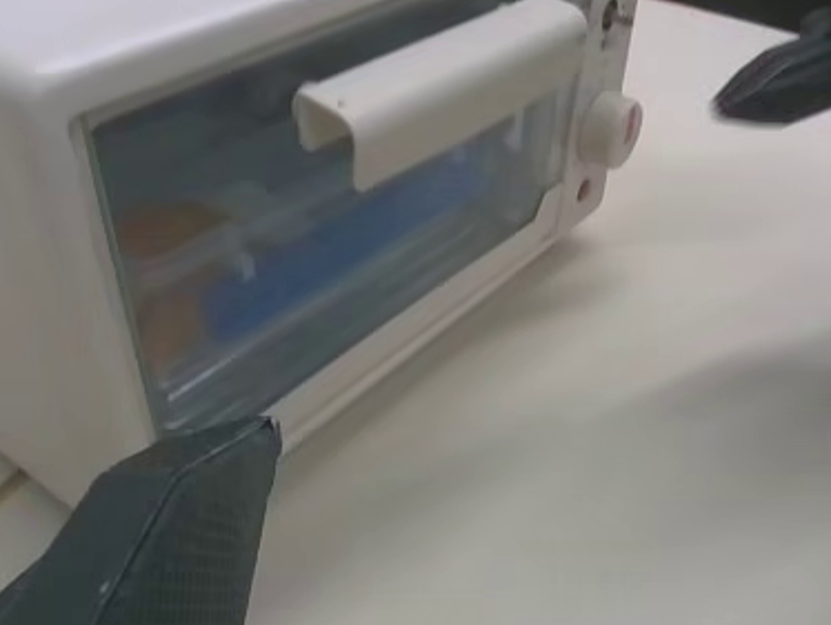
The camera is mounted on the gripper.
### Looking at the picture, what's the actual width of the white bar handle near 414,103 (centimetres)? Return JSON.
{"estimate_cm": 3.2}

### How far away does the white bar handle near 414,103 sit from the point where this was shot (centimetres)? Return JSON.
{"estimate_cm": 24.9}

